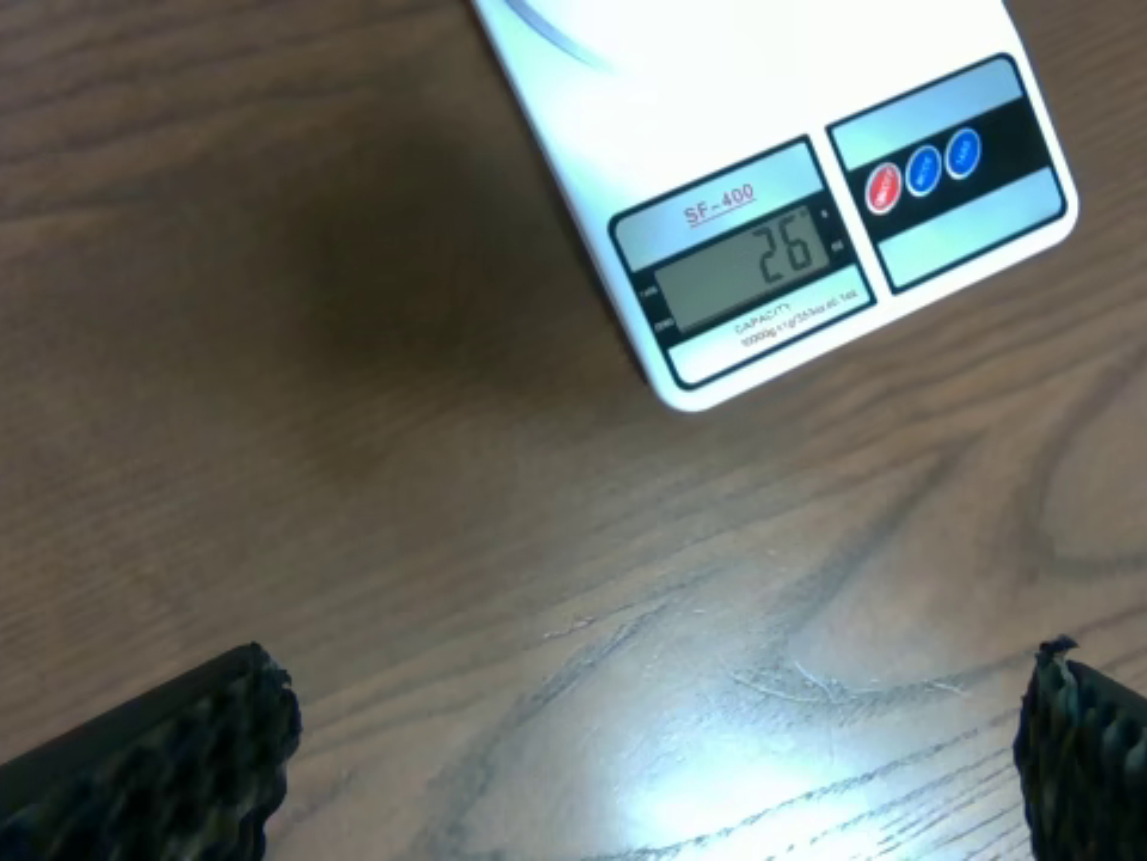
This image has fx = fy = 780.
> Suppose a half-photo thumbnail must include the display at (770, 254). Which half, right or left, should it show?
Right
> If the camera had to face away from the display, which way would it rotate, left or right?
Left
